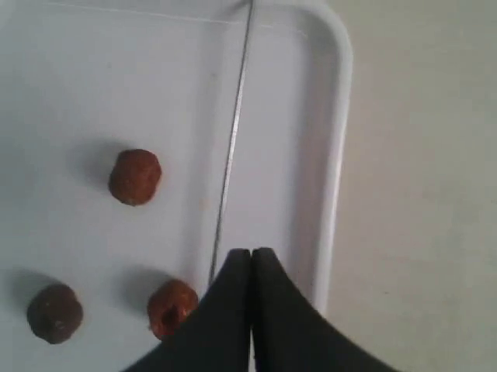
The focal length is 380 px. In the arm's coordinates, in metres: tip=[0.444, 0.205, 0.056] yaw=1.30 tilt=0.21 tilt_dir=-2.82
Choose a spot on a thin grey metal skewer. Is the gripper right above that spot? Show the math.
Thin grey metal skewer: pixel (237, 114)
Where the gripper would land: (264, 213)
Error right in the image ≈ -0.016 m
Error up in the image ≈ 0.049 m
Image right, in the arm's axes = (cos(yaw), sin(yaw)) = (cos(1.30), sin(1.30)) = (0.267, 0.964)
Image up, in the arm's axes = (-sin(yaw), cos(yaw)) = (-0.964, 0.267)
Move = error right × image right + error up × image up = -0.016 × (0.267, 0.964) + 0.049 × (-0.964, 0.267) = (-0.052, -0.002) m
Goal = tip + move = (0.444, 0.205) + (-0.052, -0.002) = (0.392, 0.203) m
Distance to move = √((-0.052)² + (-0.002)²) = 0.052 m
Lined up (within 0.02 m)? 0.052 ≥ 0.02, so no
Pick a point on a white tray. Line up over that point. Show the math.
White tray: pixel (104, 77)
Where the gripper would land: (264, 213)
Error right in the image ≈ -0.081 m
Error up in the image ≈ 0.065 m
Image right, in the arm's axes = (cos(yaw), sin(yaw)) = (cos(1.30), sin(1.30)) = (0.267, 0.964)
Image up, in the arm's axes = (-sin(yaw), cos(yaw)) = (-0.964, 0.267)
Move = error right × image right + error up × image up = -0.081 × (0.267, 0.964) + 0.065 × (-0.964, 0.267) = (-0.084, -0.061) m
Goal = tip + move = (0.444, 0.205) + (-0.084, -0.061) = (0.360, 0.144) m
Distance to move = √((-0.084)² + (-0.061)²) = 0.104 m
Lined up before the move (within 0.02 m)? 0.104 ≥ 0.02, so no
